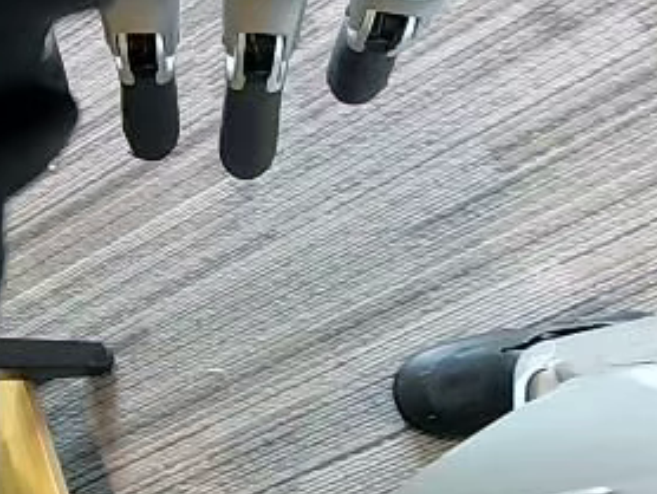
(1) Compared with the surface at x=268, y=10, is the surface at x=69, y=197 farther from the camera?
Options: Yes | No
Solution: Yes
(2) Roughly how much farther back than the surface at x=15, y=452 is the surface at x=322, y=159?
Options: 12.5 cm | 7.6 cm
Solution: 7.6 cm
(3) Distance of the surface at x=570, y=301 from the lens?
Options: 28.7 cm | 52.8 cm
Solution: 52.8 cm
